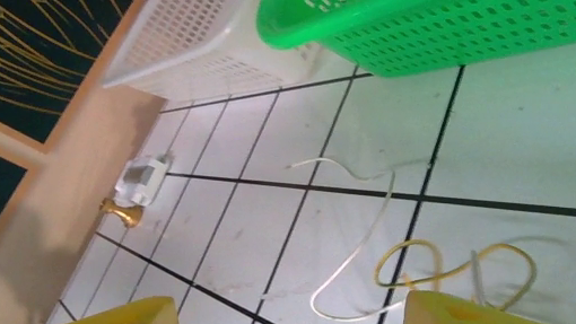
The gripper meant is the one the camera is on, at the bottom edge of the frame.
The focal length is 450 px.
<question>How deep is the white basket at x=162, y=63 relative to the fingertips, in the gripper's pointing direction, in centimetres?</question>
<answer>about 33.0 cm</answer>
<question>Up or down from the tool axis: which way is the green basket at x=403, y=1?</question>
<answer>up</answer>
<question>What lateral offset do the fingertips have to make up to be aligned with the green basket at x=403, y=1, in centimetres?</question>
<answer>right: 5.4 cm</answer>
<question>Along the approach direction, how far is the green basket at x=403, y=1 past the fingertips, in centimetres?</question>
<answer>about 14.1 cm</answer>
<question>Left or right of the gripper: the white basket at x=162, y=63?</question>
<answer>left</answer>
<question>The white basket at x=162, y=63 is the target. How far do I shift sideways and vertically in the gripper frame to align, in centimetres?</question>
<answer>left: 10.9 cm and down: 3.5 cm</answer>
